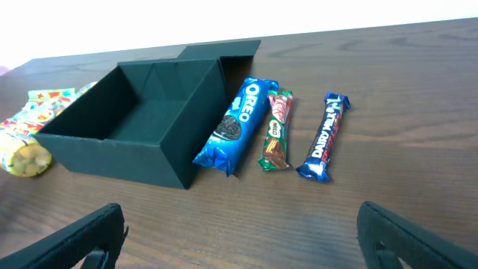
Operator: Is the tool tip left of the Oreo pack near (219, 154)?
Options: Yes | No
Robot: No
Operator: Along the approach direction, how far must the gripper still advance to reach the Oreo pack near (219, 154)?
Options: 0.364 m | 0.167 m
Robot: 0.167 m
